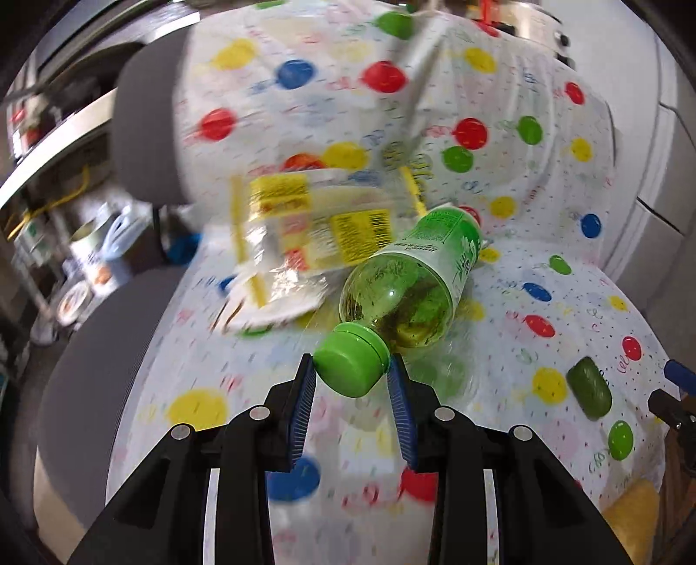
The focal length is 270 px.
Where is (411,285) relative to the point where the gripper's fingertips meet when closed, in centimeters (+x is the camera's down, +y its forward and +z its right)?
(-4.0, 1.3, 3.3)

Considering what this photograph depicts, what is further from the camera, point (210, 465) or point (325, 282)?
point (325, 282)

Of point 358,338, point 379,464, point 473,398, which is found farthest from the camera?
point 473,398

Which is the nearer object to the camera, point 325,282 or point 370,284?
point 370,284

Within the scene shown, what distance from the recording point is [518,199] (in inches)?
12.23

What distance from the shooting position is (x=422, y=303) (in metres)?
0.140

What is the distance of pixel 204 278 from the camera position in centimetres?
29.2

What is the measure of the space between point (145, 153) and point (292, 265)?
0.269 metres

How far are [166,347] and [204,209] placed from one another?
7.21 inches

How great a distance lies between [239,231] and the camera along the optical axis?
198 millimetres

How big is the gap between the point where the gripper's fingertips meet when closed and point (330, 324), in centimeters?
10.6

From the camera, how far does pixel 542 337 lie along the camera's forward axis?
8.96 inches

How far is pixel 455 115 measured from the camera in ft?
0.791

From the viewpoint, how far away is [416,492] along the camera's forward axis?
12.5cm

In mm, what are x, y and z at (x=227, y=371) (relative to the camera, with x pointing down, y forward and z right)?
(62, 199, -102)

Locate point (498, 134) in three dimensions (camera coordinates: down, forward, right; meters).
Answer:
(-0.204, 0.255, 0.186)

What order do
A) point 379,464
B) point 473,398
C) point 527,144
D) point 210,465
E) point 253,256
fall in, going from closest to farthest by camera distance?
point 210,465 < point 379,464 < point 473,398 < point 253,256 < point 527,144

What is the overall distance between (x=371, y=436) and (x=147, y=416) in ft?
0.587

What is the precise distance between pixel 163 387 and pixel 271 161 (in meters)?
0.250

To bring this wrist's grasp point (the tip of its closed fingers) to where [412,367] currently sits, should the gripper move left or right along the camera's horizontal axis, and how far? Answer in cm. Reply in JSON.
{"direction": "right", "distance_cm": 4.7}

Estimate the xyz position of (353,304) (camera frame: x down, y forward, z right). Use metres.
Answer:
(0.004, 0.149, 0.001)

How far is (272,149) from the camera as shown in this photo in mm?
251

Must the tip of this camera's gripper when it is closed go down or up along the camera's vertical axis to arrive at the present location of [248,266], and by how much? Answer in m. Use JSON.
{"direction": "up", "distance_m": 0.060}

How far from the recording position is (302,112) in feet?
0.746

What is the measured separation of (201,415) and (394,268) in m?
0.174

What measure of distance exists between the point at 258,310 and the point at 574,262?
0.492 meters
